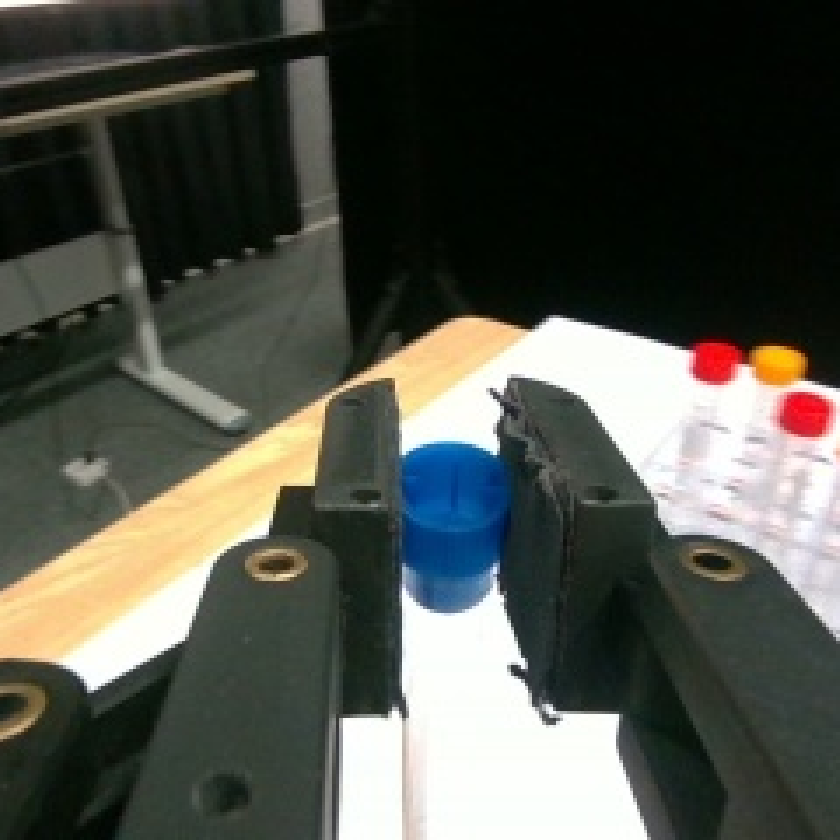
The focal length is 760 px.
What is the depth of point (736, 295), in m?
1.043
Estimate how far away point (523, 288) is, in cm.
137.5
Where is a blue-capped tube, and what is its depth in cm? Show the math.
Position in the image: (453, 523)
Edge pixels: (456, 442), (456, 610)
Size in pixels = 610 - 442 = 168 px
Physical size ≈ 2.1 cm
Depth = focal length × physical size / size in pixels = 760 × 2.1 / 168 = 9.5 cm
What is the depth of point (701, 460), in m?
0.368
